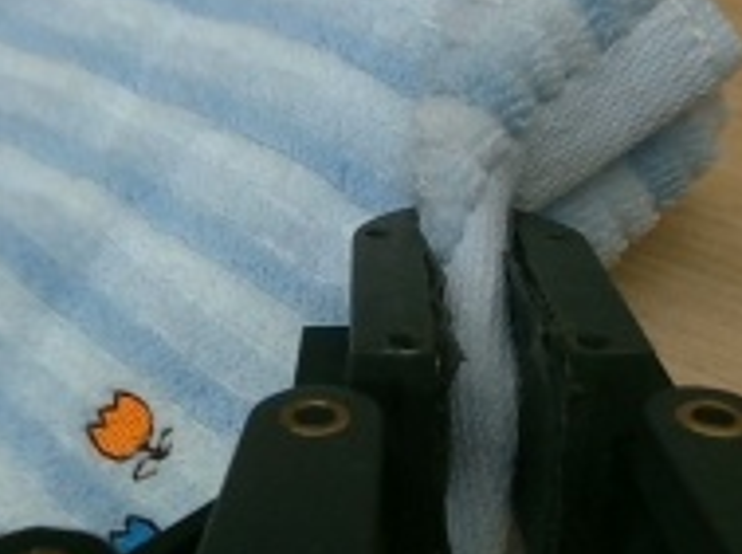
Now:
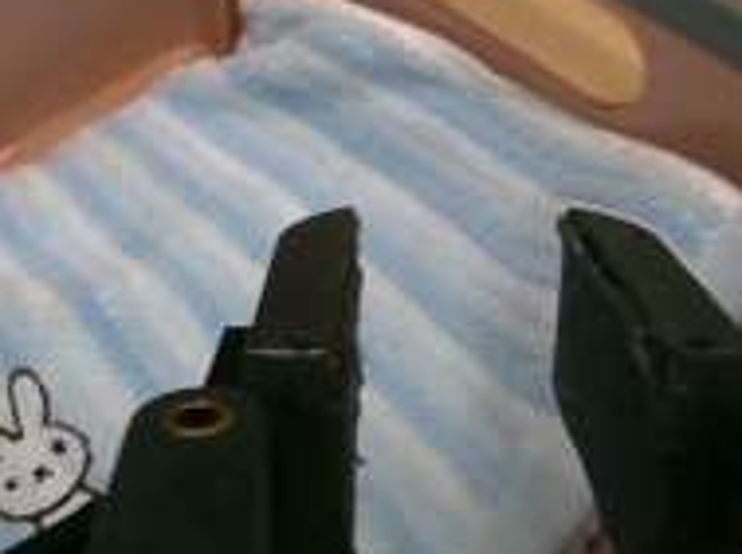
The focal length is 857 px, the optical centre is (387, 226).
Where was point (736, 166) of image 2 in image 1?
out of view
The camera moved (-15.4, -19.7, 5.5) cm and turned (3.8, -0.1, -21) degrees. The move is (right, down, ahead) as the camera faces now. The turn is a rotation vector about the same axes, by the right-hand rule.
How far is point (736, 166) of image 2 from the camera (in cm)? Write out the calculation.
Match in image 1: out of view, so can't triangulate
Depth ≈ 15.4 cm
